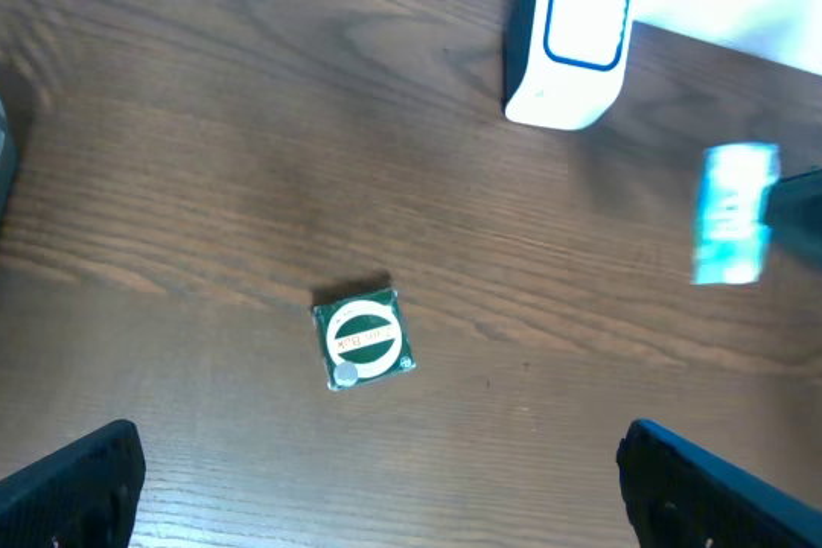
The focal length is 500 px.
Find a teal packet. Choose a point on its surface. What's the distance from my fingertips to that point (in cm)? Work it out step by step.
Where the fingertips would meet: at (372, 450), depth ≈ 9.5 cm
Teal packet: at (740, 177), depth ≈ 27.4 cm
Forward = object depth - fingertip depth = 27.4 - 9.5 = 17.9 cm
Right of the fingertips ≈ 20.4 cm
Down from the fingertips ≈ -8.8 cm
Straight-line distance = √(forward² + right² + down²) = √(17.9² + 20.4² + (-8.8)²) = 28.5 cm
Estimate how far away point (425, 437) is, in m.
0.384
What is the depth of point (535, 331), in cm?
42.2
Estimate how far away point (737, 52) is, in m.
0.541
